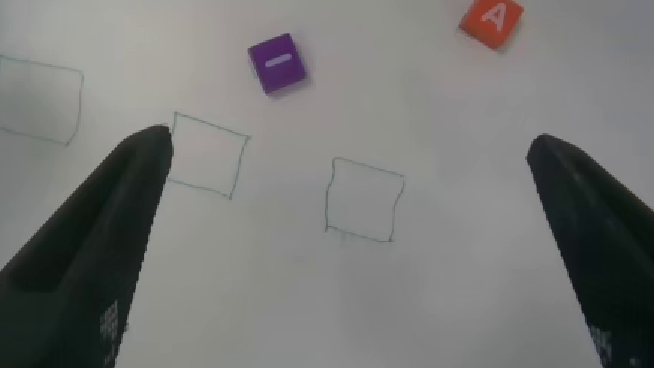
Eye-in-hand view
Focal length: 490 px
Taking 20 cm as the threshold, is point (488, 133) beyond it from the camera? Reply YES or NO. Answer: YES
Give me the depth of point (303, 97). I need it in cm. Leave out the unit. Answer: 32.7
Estimate the camera's range to point (202, 150). I need it in cm. Leave out the unit. Answer: 32.2
